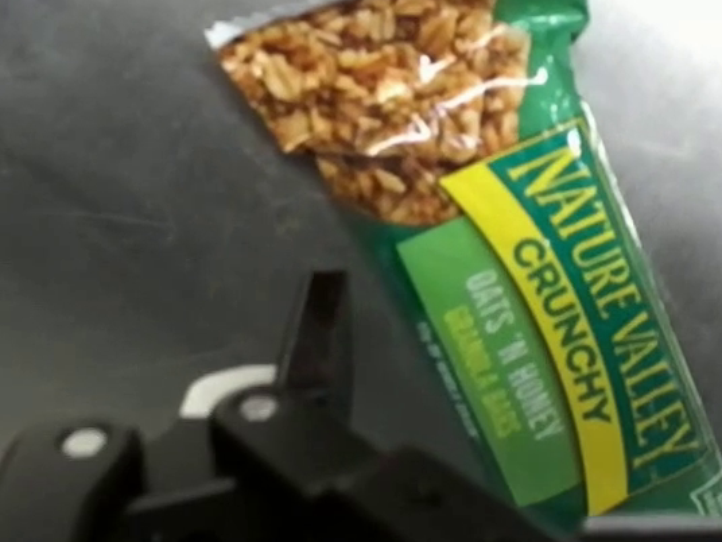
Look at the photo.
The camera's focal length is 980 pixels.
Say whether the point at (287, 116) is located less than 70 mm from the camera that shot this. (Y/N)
N
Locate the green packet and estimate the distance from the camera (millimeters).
(509, 250), 160 mm
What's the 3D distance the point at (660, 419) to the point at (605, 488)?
15 mm or so.
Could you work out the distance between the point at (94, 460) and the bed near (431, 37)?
I can't spot any bed.
